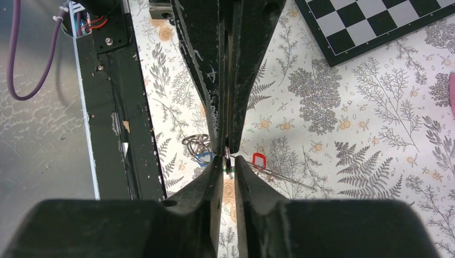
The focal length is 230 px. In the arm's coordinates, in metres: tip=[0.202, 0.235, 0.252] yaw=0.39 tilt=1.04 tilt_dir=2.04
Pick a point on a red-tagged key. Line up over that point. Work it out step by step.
Red-tagged key: pixel (259, 161)
Going straight down, the gripper lands at: (250, 165)
Error right in the picture ~ 0.016 m
Error up in the picture ~ 0.007 m
Picture right, in the arm's axes = (cos(yaw), sin(yaw)) = (cos(0.39), sin(0.39)) = (0.925, 0.380)
Picture up, in the arm's axes = (-sin(yaw), cos(yaw)) = (-0.380, 0.925)
Move = error right * picture right + error up * picture up = 0.016 * (0.925, 0.380) + 0.007 * (-0.380, 0.925) = (0.012, 0.013) m
Goal = tip + move = (0.202, 0.235) + (0.012, 0.013) = (0.214, 0.248) m
Length of the move = sqrt(0.012**2 + 0.013**2) = 0.018 m
Lined up before the move (within 0.02 m)? 0.018 < 0.02, so yes
